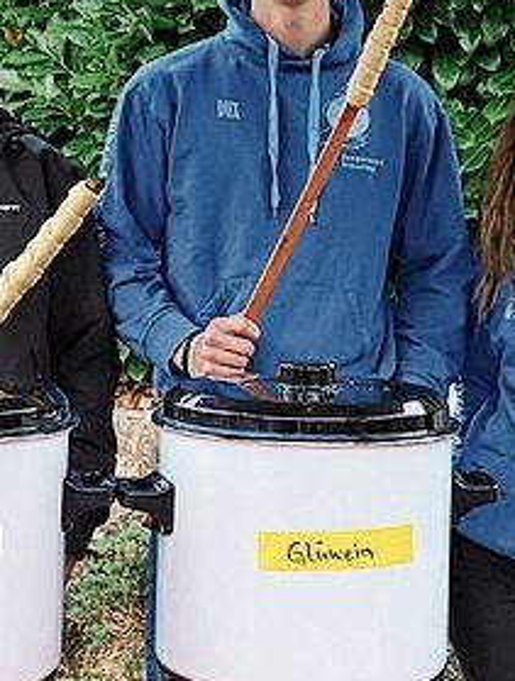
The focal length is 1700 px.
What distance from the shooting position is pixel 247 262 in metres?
2.63

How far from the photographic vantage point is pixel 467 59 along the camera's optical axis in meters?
4.75

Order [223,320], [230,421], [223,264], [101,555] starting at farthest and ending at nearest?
1. [101,555]
2. [223,264]
3. [223,320]
4. [230,421]

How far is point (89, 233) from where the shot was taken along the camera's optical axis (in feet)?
8.69

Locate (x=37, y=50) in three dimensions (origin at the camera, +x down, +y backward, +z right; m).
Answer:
(-0.81, -4.75, -0.61)

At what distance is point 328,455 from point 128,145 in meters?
1.08

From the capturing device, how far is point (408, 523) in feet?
6.00

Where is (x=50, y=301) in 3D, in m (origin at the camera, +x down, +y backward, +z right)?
(-0.06, -2.63, -0.32)

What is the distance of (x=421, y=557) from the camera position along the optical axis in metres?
1.85

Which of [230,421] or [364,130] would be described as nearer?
[230,421]

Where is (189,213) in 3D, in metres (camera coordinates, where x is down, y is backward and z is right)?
(-0.20, -2.66, -0.11)

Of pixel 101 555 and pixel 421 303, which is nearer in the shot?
pixel 421 303

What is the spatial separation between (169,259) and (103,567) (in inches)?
81.4

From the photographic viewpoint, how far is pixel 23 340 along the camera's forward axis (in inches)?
101

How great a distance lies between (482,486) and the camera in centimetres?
203

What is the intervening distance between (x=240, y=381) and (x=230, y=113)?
27.0 inches

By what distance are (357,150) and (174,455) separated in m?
0.96

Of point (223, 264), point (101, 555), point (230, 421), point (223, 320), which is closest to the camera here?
point (230, 421)

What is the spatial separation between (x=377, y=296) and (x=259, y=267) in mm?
201

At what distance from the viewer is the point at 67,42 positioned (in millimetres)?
4757

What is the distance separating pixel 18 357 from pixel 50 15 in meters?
2.42

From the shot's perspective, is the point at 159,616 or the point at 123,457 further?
the point at 123,457

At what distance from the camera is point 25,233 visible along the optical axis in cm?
261
